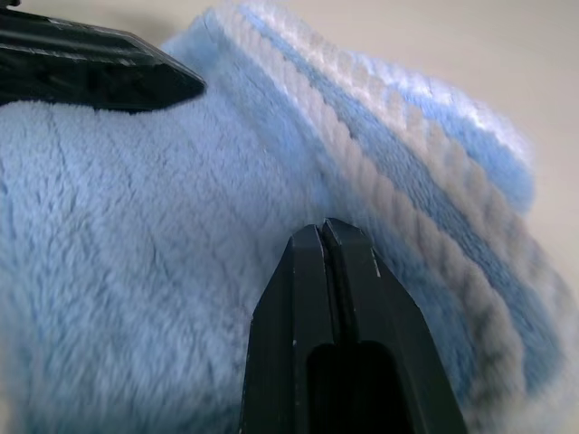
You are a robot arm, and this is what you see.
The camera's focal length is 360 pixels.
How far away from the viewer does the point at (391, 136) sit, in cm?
9.7 cm
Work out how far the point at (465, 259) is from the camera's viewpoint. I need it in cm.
7.7 cm
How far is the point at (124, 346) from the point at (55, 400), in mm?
14 mm
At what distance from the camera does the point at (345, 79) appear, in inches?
4.5 in
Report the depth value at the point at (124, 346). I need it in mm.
69 mm
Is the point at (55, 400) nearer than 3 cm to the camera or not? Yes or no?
no
